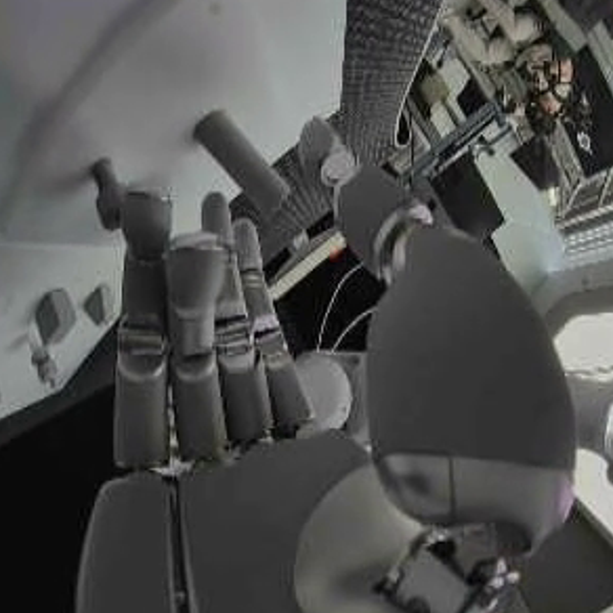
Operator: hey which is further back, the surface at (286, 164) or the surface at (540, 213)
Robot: The surface at (540, 213)
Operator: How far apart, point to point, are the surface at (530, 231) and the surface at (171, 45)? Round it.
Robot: 398 centimeters
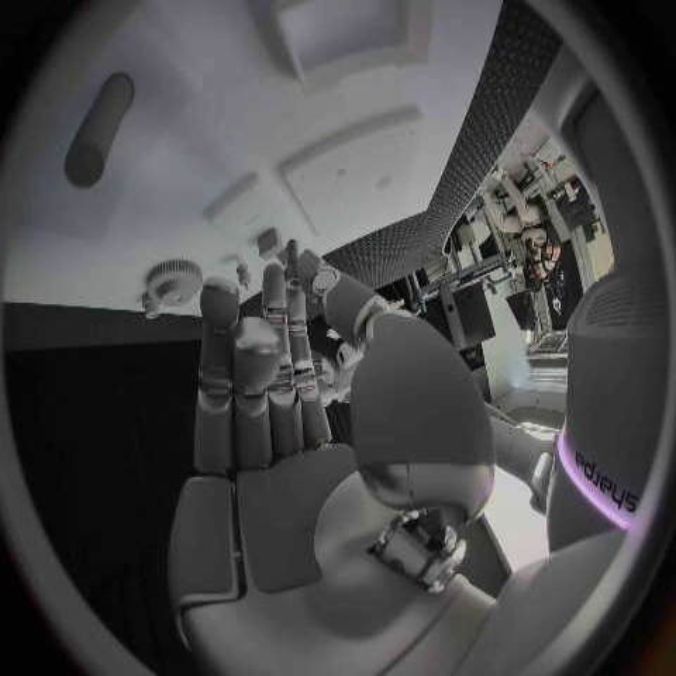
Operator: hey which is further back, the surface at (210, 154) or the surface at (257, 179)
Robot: The surface at (257, 179)
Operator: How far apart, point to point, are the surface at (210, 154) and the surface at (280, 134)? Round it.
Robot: 4 centimeters
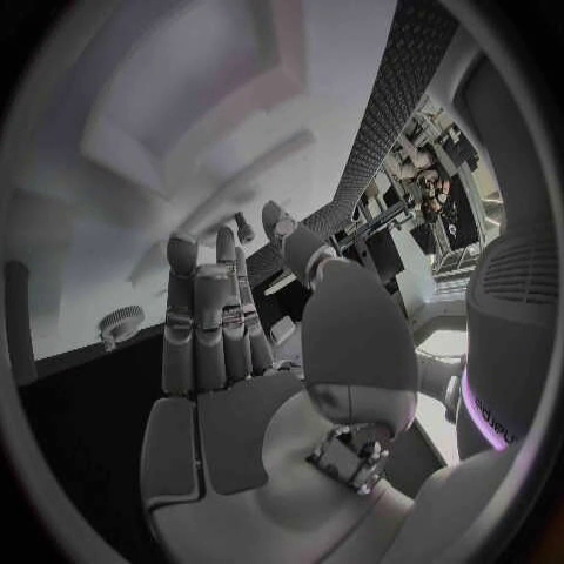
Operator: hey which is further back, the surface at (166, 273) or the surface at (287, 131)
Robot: The surface at (166, 273)
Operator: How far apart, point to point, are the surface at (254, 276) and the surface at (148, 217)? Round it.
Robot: 38 centimeters
